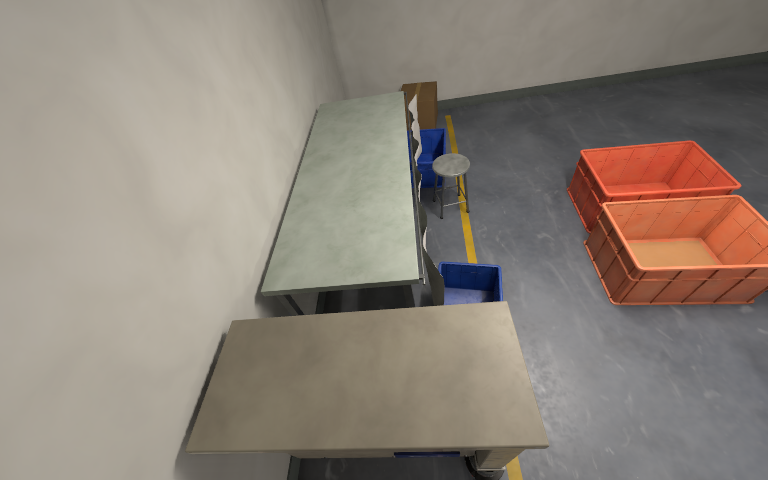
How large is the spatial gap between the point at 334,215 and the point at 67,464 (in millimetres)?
1243

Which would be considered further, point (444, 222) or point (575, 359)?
point (444, 222)

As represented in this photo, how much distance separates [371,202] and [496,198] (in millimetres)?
1600

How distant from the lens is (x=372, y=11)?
3.293 m

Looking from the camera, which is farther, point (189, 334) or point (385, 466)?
point (385, 466)

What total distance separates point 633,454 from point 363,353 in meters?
1.549

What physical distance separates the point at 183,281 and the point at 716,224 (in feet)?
10.313

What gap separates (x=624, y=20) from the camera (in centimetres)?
333.8

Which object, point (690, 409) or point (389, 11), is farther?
point (389, 11)

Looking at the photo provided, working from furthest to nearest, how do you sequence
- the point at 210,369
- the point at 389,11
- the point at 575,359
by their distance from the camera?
the point at 389,11 > the point at 575,359 > the point at 210,369

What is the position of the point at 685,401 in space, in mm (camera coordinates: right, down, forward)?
(1589, 851, 1615)

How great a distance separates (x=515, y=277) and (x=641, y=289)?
2.353ft

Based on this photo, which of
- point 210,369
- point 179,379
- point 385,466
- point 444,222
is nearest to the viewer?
point 179,379

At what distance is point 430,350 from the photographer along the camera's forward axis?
3.207 ft

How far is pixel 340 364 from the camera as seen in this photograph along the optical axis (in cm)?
99.3

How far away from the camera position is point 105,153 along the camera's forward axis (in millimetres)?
803

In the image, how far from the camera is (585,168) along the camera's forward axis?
7.942ft

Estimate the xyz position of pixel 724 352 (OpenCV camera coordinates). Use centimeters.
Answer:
(192.7, 63.7, 173.4)

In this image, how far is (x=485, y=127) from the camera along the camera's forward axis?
11.914ft

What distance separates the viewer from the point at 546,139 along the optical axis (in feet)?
10.807

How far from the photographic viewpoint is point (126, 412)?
79.1 cm

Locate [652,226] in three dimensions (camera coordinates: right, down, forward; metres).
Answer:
(1.913, -0.096, 2.183)

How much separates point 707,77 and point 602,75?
113.7cm
